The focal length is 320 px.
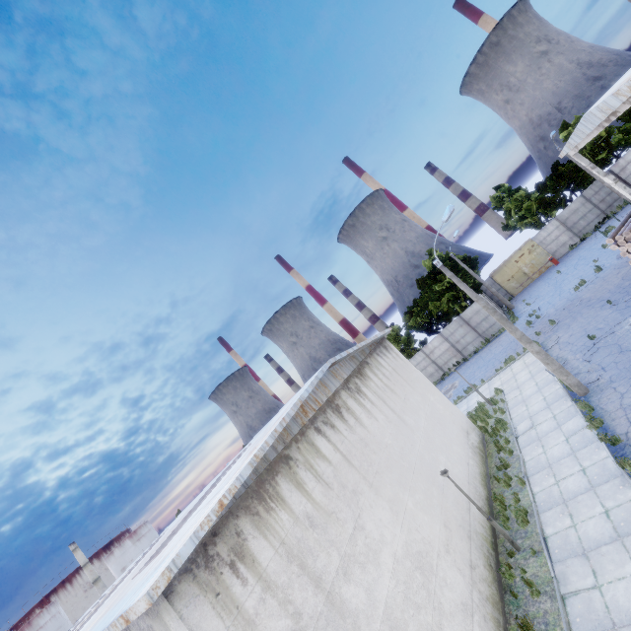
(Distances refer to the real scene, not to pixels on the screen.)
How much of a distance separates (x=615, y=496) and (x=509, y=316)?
26762 millimetres

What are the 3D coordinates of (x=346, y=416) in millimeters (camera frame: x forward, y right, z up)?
(11461, 1128, -3671)

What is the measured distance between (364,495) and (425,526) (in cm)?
249

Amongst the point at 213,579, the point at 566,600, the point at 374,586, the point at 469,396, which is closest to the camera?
the point at 213,579

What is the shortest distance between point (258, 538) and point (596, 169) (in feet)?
102

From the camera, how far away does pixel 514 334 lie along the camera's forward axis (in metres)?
14.9

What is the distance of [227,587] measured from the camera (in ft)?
18.6

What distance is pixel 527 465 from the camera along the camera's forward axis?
1349cm

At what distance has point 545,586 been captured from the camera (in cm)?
906

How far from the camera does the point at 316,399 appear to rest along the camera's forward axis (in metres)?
11.1

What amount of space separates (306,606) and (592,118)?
83.2 feet

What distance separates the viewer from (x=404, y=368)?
712 inches

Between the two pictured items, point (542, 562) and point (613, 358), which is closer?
point (542, 562)

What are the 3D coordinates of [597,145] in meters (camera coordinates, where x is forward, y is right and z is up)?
(34.12, 30.55, 18.40)

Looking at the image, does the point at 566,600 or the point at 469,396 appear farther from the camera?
the point at 469,396

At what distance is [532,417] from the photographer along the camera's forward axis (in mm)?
15844

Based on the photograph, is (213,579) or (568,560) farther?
(568,560)

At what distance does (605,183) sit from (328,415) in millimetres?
39607

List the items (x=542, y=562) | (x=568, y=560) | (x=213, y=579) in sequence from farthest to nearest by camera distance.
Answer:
1. (x=542, y=562)
2. (x=568, y=560)
3. (x=213, y=579)

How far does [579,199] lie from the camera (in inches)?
1330

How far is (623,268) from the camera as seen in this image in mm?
21188

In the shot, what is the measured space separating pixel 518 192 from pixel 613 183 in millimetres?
21990

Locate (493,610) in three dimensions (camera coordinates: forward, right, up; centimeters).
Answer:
(912, 514, -853)
